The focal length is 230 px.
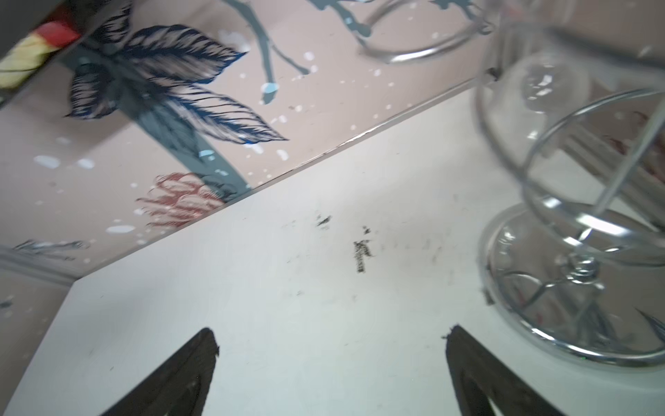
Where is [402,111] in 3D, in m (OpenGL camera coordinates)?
(0.149, 0.181, -0.481)

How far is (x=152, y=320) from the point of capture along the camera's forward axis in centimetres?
44.6

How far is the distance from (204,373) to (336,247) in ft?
0.92

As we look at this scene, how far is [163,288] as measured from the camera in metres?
0.48

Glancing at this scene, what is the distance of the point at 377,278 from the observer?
309 millimetres

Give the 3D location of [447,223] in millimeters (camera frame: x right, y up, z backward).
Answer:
(155, -22, -309)

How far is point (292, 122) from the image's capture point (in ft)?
1.55

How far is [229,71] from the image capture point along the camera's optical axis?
398 millimetres

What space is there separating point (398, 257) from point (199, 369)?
0.27 metres

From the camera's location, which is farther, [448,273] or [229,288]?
[229,288]

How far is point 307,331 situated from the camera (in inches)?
12.24

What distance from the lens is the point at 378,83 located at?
438 mm

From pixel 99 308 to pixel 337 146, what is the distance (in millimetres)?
650

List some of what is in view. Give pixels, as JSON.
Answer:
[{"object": "glass", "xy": [575, 231]}]

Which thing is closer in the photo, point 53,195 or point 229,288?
point 229,288

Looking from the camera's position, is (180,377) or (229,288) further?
(229,288)

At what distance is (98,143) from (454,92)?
68.7 cm

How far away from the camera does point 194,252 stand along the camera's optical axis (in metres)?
0.50
